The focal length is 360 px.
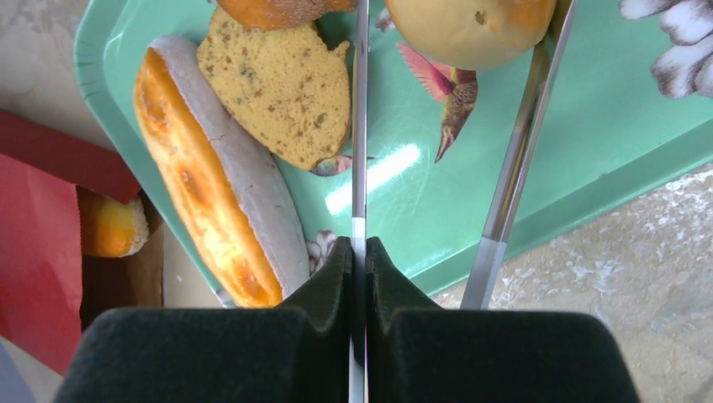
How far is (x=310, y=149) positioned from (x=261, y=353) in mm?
184

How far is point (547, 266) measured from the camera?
0.201 m

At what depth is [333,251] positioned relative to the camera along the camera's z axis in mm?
125

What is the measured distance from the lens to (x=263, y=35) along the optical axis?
201 mm

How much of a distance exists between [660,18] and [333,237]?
20.3cm

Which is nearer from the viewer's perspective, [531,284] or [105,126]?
[531,284]

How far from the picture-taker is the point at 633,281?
186 millimetres

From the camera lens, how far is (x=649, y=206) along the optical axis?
0.571 feet

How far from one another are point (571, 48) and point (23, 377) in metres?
0.830

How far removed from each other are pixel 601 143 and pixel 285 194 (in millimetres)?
182

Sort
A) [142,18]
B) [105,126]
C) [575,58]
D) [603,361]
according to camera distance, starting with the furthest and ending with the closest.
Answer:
[105,126] > [142,18] > [575,58] > [603,361]

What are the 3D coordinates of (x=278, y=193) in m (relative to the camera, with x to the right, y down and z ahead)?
(-0.055, -0.008, 0.237)

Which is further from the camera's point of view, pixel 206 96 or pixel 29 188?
pixel 29 188

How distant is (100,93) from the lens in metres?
0.303

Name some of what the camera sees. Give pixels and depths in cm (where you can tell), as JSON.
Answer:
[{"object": "pale round bread", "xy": [470, 25]}, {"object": "toast-like slice", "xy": [282, 88], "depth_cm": 20.5}, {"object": "orange roll", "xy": [108, 225], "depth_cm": 28.2}]

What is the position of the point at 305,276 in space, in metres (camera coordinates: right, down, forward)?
(-0.039, 0.047, 0.245)

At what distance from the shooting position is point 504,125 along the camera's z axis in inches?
7.36

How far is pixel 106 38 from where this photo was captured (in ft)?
0.945
